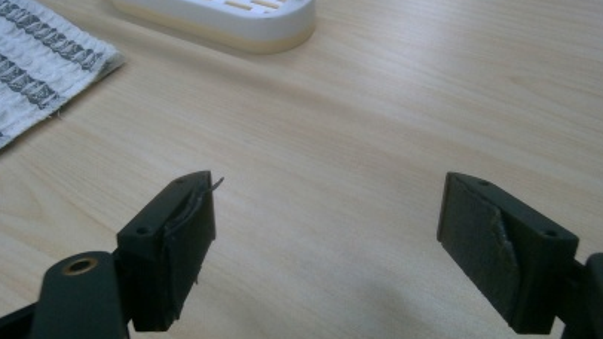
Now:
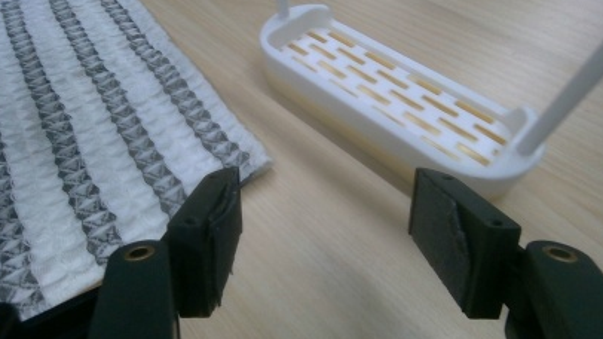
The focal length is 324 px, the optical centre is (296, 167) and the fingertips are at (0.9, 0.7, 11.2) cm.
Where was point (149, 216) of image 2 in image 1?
[19, 109]
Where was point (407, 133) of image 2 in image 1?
[214, 2]
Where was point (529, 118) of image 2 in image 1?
out of view
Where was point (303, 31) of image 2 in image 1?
out of view
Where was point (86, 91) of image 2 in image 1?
out of view
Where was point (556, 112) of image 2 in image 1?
out of view
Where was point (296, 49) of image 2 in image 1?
out of view
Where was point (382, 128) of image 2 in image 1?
[194, 4]
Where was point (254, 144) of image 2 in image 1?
[106, 47]
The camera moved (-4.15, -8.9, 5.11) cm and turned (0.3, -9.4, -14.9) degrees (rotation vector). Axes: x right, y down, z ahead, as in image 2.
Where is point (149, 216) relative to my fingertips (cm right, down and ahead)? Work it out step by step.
In image 1: (19, 109)
Lens distortion: small
Without the rotation = (19, 109) rotated by (-0.3, 9.4, 14.9) degrees = (120, 62)
Disparity in y = 62 - 216 = -154 px
Pixels from centre = 62 - 167 = -105 px
Depth = (focal length * move down - pixels from centre * move ahead) / disparity = (324 * (-8.9) - (-105) * 5.11) / (-154) = (-2883.6 - (-536.55)) / (-154) = -2347.05 / (-154) = 15.2 cm
Right of the camera = (x - centre x) * depth / focal length = (149 - 296) * 15.2 / 324 = -6.9 cm
Down from the camera = (y - centre y) * depth / focal length = (216 - 167) * 15.2 / 324 = 2.3 cm
Offset = (right, down, depth) - fingertips = (-6.9, 2.3, 15.2) - (0.9, 0.7, 11.2) = (-7.8, 1.6, 4.0) cm
Would closing now pinch that exact spot? no
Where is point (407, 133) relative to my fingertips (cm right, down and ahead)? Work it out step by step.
In image 1: (214, 2)
Lens distortion: small
Without the rotation = (214, 2) rotated by (-0.3, 9.4, 14.9) degrees = (312, -2)
Disparity in y = -2 - 133 = -135 px
Pixels from centre = -2 - 167 = -169 px
Depth = (focal length * move down - pixels from centre * move ahead) / disparity = (324 * (-8.9) - (-169) * 5.11) / (-135) = (-2883.6 - (-863.59)) / (-135) = -2020.01 / (-135) = 15.0 cm
Right of the camera = (x - centre x) * depth / focal length = (407 - 296) * 15.0 / 324 = 5.1 cm
Down from the camera = (y - centre y) * depth / focal length = (133 - 167) * 15.0 / 324 = -1.6 cm
Offset = (right, down, depth) - fingertips = (5.1, -1.6, 15.0) - (0.9, 0.7, 11.2) = (4.2, -2.3, 3.8) cm
Would closing now pinch that exact spot? no
